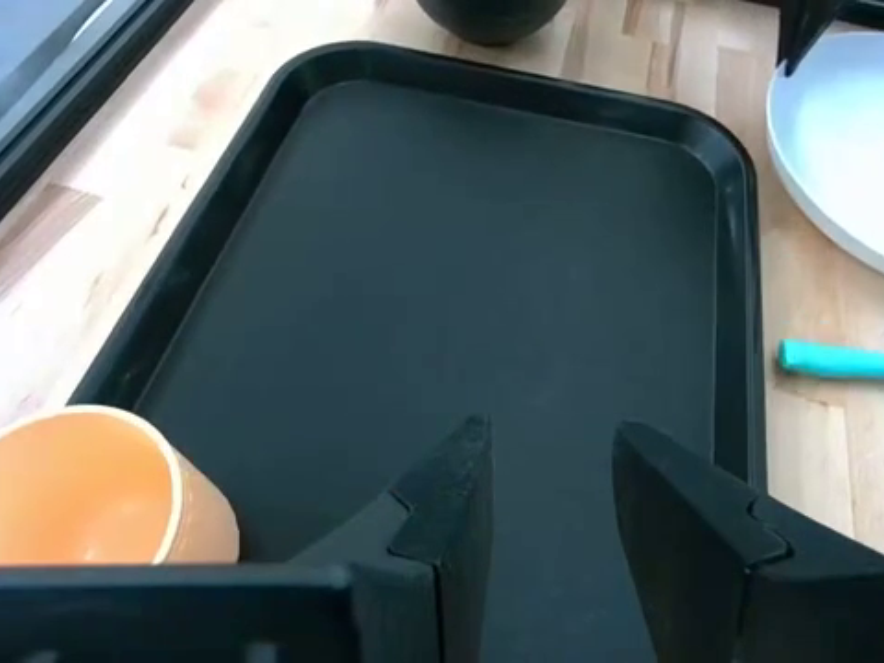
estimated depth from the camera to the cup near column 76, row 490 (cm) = 24
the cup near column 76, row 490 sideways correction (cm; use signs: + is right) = -19
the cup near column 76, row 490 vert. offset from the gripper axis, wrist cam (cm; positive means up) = -9
